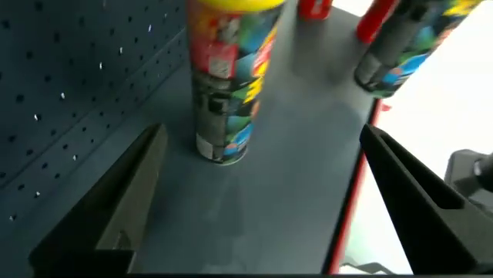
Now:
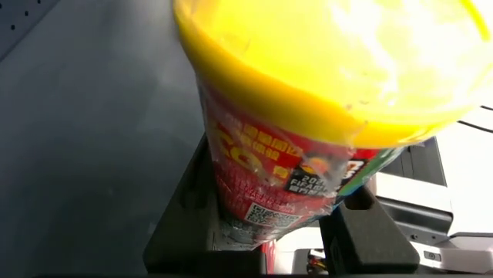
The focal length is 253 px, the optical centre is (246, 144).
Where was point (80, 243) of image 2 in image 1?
[212, 203]
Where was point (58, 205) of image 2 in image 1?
[202, 174]
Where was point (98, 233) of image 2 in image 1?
[224, 200]
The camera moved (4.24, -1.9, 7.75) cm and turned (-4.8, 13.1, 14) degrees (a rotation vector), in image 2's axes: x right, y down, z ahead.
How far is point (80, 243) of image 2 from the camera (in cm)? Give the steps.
Match in image 1: (212, 203)
Lens distortion: small
Corrected for the turn = (212, 203) rotated by (4.8, -13.1, -14) degrees = (166, 197)
Shift in x = 166 - 80 = 86 px
Pixels from centre = 166 - 246 = -80 px
Depth = (focal length × move right - pixels from centre × move ahead) / shift = (253 × 4.24 - (-80) × 7.75) / 86 = (1072.72 - (-620)) / 86 = 1692.72 / 86 = 19.7 cm
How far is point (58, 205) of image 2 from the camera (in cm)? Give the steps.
Match in image 1: (202, 174)
Lens distortion: small
Corrected for the turn = (202, 174) rotated by (4.8, -13.1, -14) degrees = (147, 172)
Shift in x = 147 - 58 = 89 px
Pixels from centre = 147 - 246 = -99 px
Depth = (focal length × move right - pixels from centre × move ahead) / shift = (253 × 4.24 - (-99) × 7.75) / 89 = (1072.72 - (-767.25)) / 89 = 1839.97 / 89 = 20.7 cm
